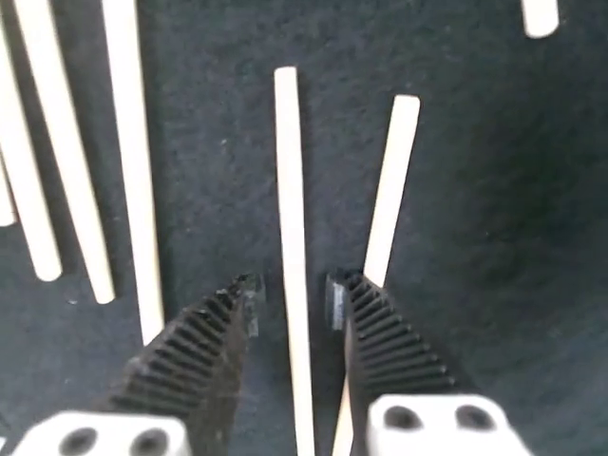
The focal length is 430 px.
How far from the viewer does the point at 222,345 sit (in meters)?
0.10

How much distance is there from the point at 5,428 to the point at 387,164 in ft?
0.51

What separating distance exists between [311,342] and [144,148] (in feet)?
0.24

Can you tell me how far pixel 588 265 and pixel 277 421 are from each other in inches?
4.22

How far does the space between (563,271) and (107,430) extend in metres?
0.12

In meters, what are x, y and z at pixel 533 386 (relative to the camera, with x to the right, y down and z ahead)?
(0.071, 0.051, 0.140)

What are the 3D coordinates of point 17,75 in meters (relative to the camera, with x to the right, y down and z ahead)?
(-0.066, -0.034, 0.096)

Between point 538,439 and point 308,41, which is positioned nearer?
point 308,41

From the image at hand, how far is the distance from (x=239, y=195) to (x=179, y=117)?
23 millimetres

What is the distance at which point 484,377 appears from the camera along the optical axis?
13.8cm

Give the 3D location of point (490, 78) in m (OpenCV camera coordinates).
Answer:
(0.040, -0.034, 0.097)

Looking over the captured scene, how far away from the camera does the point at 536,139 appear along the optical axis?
104 millimetres

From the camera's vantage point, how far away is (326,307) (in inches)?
4.89

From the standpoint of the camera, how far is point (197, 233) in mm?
113

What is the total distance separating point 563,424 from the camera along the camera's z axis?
0.485 ft

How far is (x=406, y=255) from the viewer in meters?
0.12

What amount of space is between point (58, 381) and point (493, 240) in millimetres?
138

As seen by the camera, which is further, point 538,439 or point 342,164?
point 538,439

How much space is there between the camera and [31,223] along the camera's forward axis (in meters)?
0.11

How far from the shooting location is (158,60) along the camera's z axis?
0.310 feet
